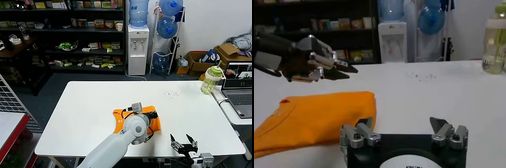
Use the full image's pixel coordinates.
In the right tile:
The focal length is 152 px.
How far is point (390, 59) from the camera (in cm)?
172.5
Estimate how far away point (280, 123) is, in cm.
37.6
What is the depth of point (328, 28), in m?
1.879
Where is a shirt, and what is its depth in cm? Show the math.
Pixel: (315, 120)
Edge pixels: (254, 130), (376, 107)
Size in the image = √((376 - 254)² + (130 - 107)²) = 124 px
True size ≈ 29.5 cm
Distance from the camera = focal length · true size / size in the image = 152 · 29.5 / 124 = 36.2 cm
